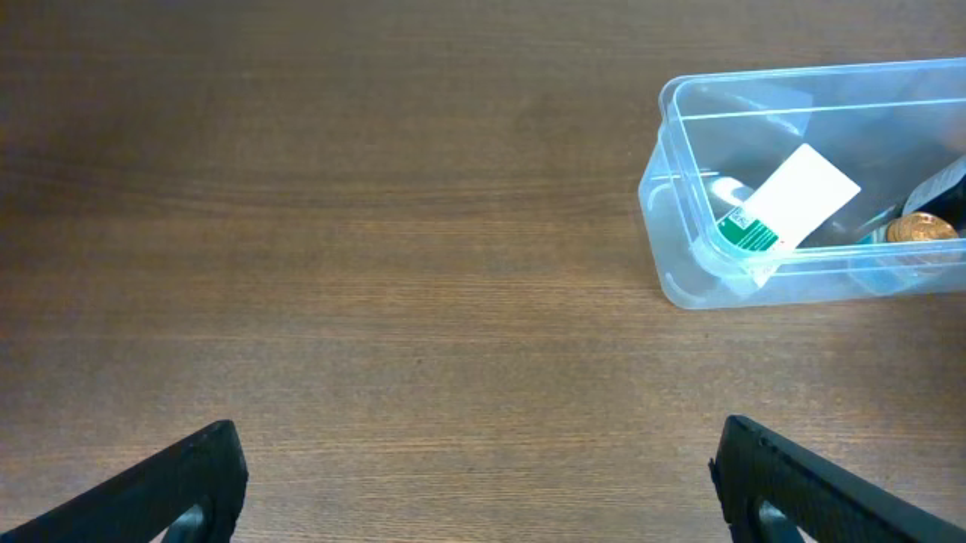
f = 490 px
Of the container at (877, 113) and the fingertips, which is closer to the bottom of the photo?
The fingertips
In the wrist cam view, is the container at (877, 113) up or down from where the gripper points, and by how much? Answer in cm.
Up: 2.1 cm
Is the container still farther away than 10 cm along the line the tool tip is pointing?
Yes
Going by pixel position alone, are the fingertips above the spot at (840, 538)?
Yes
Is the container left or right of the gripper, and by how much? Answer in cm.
Right: 28.4 cm
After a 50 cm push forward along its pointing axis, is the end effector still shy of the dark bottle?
No
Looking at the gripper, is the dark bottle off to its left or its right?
Right
